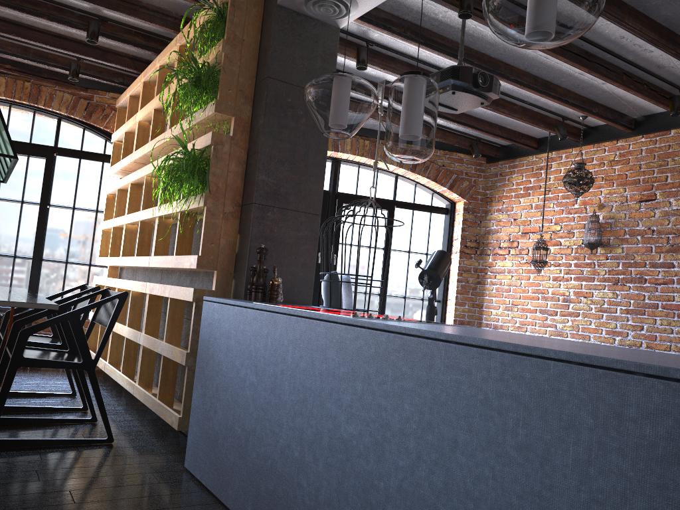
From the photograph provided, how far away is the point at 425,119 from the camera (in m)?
2.22

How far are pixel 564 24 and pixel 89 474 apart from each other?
8.54 ft

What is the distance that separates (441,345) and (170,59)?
3493 millimetres

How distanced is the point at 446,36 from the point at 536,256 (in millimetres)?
2414

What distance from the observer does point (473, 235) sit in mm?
6605

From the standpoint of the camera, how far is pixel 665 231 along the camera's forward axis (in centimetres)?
487

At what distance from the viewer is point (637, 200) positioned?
5.11m

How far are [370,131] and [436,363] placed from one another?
201 inches

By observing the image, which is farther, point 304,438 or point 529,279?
point 529,279

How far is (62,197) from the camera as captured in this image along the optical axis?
130 feet

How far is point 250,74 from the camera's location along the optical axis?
3.20m

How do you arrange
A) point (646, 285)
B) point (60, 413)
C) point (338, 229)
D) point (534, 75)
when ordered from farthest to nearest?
point (338, 229) → point (646, 285) → point (534, 75) → point (60, 413)

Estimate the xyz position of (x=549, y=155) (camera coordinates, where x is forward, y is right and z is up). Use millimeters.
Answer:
(5955, 2119, 1043)

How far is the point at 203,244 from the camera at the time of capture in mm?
3061

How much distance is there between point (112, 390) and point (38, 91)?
2918 millimetres

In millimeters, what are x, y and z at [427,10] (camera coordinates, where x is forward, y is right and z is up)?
(3667, 548, 1543)

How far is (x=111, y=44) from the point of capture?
4.70 meters

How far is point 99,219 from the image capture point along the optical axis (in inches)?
1597

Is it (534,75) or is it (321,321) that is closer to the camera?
(321,321)

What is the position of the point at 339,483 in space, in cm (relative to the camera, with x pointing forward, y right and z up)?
(174, 0, -66)

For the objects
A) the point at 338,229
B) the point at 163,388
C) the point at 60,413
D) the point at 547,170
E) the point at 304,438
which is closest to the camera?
the point at 304,438

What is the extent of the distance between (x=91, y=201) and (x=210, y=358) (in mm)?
41279

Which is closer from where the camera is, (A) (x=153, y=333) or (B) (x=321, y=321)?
(B) (x=321, y=321)
